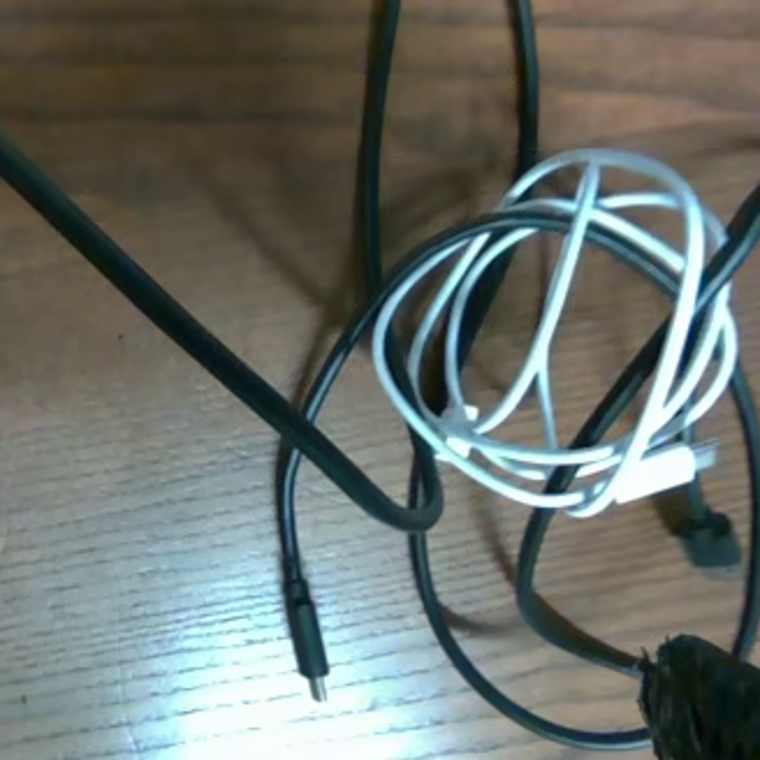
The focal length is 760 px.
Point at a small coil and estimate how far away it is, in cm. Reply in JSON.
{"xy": [638, 464], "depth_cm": 16.9}
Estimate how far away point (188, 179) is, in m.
0.200
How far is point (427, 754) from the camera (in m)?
0.227
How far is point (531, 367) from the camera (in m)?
0.181
